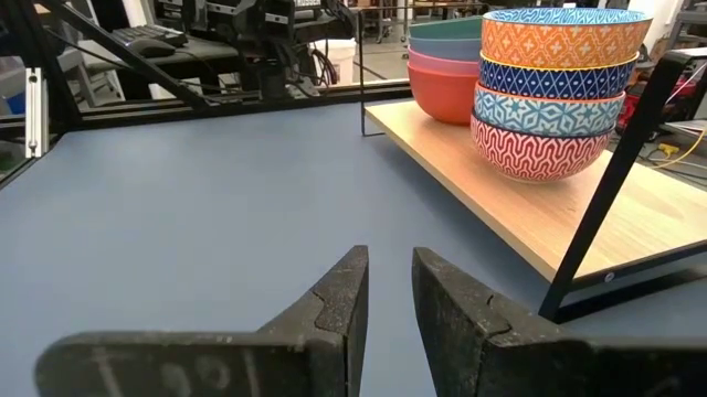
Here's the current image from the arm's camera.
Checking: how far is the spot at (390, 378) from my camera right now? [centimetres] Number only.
21.7
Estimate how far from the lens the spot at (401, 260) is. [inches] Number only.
12.4
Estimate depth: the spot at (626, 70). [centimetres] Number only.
26.0
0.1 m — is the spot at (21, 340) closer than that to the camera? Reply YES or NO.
NO
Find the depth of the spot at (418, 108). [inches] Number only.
21.6
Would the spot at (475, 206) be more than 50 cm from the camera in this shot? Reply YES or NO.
NO
